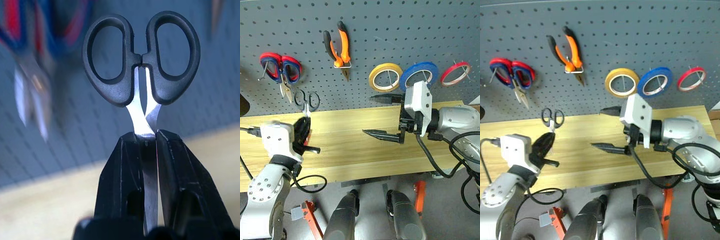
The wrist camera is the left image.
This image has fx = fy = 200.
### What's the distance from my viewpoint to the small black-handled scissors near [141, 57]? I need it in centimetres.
10.2

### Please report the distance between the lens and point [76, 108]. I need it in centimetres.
24.5

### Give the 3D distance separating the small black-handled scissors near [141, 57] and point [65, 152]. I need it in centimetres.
22.8

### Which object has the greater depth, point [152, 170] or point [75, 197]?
point [75, 197]

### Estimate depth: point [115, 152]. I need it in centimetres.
8.3

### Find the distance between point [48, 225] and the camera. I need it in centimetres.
27.6

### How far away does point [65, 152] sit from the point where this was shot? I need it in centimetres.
29.5

